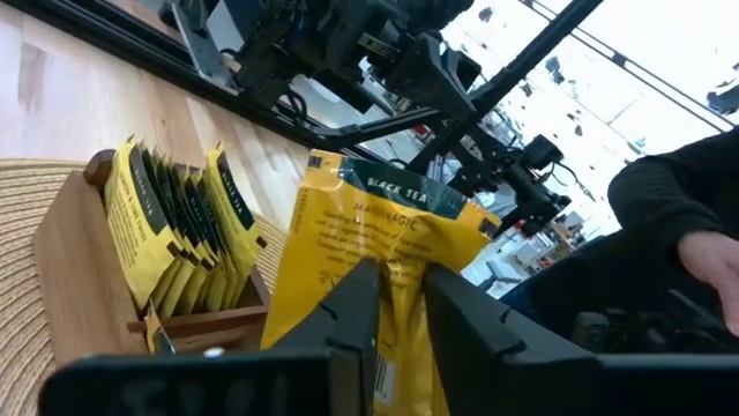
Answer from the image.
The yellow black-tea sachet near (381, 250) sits 13 millimeters from the gripper's fingertips.
